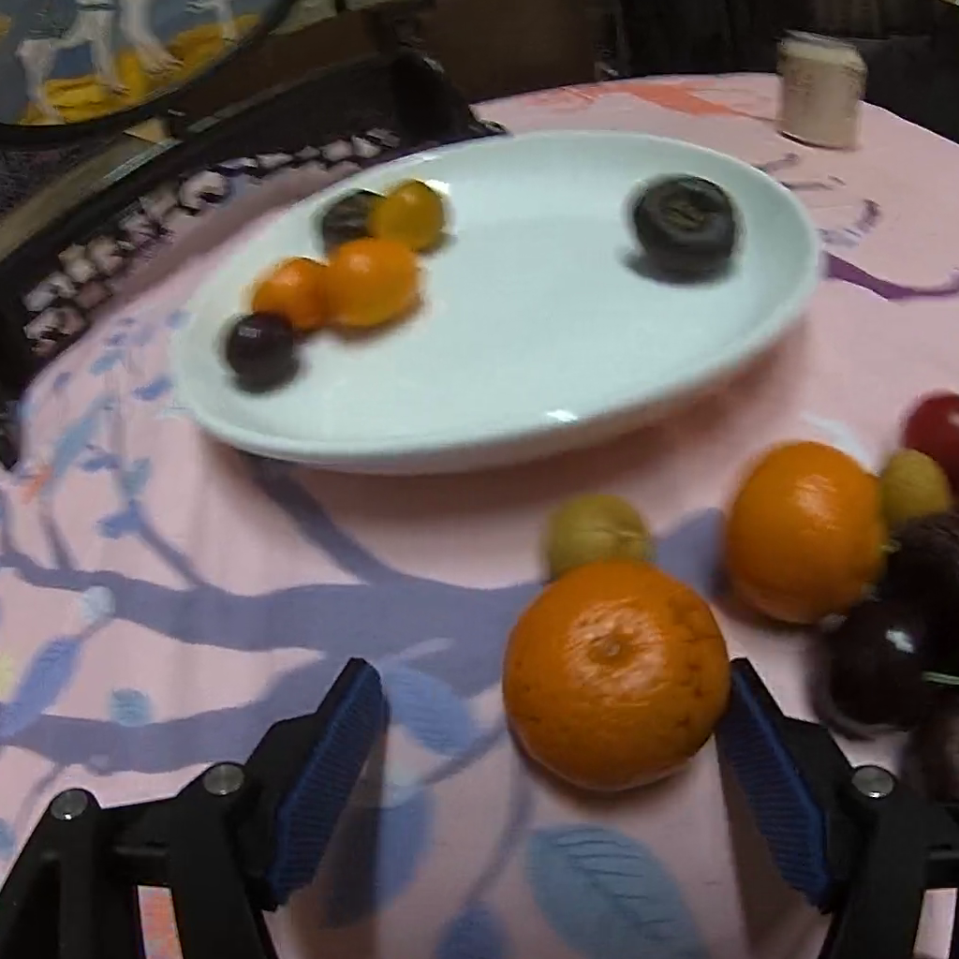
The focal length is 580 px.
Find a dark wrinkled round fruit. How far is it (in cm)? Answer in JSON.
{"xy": [686, 228], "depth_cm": 19.0}
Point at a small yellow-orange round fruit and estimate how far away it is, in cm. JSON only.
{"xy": [618, 663], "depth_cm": 9.6}
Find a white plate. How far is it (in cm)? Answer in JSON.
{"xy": [540, 346], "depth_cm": 19.2}
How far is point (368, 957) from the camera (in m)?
0.091
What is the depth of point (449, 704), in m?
0.127
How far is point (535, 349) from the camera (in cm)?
19.1
